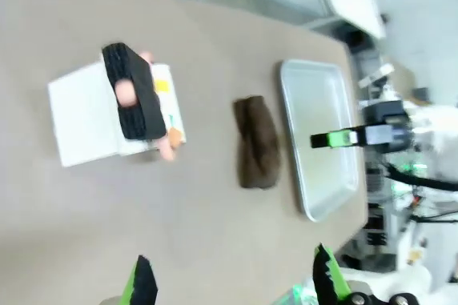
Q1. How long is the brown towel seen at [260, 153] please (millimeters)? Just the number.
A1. 160

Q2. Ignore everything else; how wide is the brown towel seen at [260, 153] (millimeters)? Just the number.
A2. 67

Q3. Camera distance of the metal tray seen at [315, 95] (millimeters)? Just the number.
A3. 682

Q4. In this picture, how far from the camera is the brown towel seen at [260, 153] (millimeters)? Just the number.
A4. 485

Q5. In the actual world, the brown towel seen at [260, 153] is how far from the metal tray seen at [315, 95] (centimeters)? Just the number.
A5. 31.7

